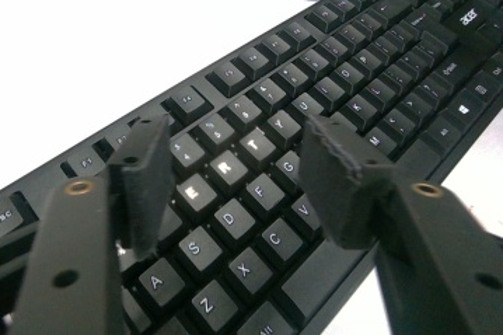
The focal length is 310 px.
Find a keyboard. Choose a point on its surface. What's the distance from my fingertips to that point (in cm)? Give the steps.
Where the fingertips would meet: at (229, 153), depth ≈ 10.8 cm
Keyboard: at (391, 65), depth ≈ 18.6 cm
Ahead = object depth − fingertip depth = 18.6 − 10.8 = 7.8 cm
Right of the fingertips ≈ 10.3 cm
Down from the fingertips ≈ -5.8 cm
Total distance = √(ahead² + right² + down²) = √(7.8² + 10.3² + (-5.8)²) = 14.2 cm
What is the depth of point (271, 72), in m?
0.17
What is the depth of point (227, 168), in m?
0.14
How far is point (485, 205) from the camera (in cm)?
16.5
